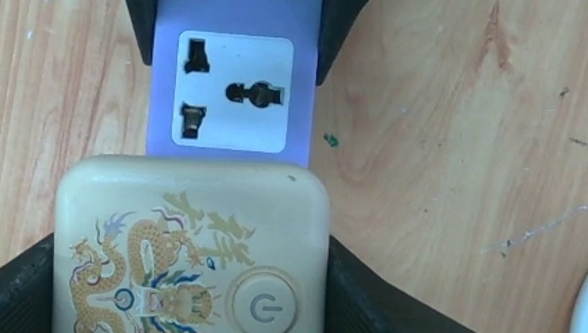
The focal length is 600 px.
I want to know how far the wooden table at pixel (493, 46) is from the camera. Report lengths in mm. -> 220 millimeters
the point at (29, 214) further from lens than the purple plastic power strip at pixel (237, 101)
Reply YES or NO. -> YES
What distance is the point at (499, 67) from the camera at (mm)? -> 221 millimeters
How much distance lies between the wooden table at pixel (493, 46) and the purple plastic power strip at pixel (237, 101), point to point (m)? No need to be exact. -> 0.10 meters
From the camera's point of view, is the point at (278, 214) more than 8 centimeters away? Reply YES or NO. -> YES
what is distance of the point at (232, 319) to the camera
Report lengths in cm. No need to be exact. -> 12 centimeters
